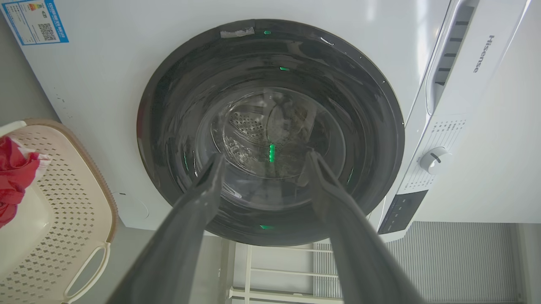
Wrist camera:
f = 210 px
(1) Is the spot at pixel (247, 122) less than 67 centimetres from the camera?
Solution: yes
(2) Say which is more distant from the camera: the spot at pixel (412, 123) or the spot at pixel (182, 48).
Solution: the spot at pixel (412, 123)
(3) Find the distance between the spot at pixel (329, 119) and the spot at pixel (412, 123).
Solution: 16.8 centimetres
(4) Tell me the distance between the camera and the spot at pixel (389, 142).
Solution: 36.0 centimetres
(5) Checking: how far is the spot at pixel (195, 63) from my camera right now?
Solution: 31.3 centimetres
